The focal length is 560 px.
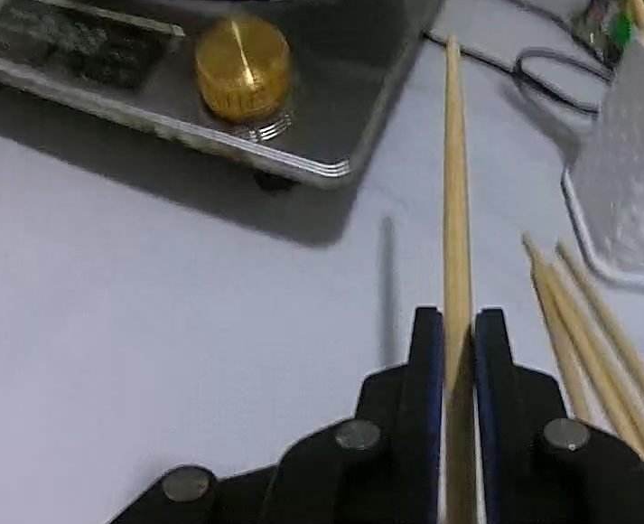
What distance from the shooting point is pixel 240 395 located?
216 mm

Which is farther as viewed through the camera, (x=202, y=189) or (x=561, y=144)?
(x=561, y=144)

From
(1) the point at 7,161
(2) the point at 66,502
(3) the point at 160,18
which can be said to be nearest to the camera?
(2) the point at 66,502

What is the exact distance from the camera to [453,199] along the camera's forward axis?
0.15 m

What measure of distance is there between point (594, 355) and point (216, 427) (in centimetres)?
17.2

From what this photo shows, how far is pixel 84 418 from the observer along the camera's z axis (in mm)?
199

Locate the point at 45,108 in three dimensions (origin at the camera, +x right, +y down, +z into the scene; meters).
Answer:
(-0.185, -0.089, 0.320)

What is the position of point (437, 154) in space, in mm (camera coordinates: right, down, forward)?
(72, -67, 336)

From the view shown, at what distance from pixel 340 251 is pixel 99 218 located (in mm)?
125

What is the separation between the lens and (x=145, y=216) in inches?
10.75

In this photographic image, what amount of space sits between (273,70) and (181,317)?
0.11 m

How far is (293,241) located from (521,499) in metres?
0.21

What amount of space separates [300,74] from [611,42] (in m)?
0.40

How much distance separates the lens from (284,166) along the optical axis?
219mm

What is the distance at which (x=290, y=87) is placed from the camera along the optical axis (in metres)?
0.23

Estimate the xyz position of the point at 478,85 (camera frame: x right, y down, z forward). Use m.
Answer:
(0.120, -0.138, 0.406)

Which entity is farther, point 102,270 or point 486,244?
point 486,244

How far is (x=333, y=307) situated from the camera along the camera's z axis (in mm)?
250

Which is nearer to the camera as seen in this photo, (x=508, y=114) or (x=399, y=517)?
(x=399, y=517)

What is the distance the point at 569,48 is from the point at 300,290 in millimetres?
420

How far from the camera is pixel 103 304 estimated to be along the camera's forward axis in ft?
0.77

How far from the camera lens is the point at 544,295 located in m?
0.26

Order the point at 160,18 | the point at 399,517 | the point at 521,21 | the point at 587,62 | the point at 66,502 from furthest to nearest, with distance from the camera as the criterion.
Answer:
1. the point at 521,21
2. the point at 587,62
3. the point at 160,18
4. the point at 66,502
5. the point at 399,517
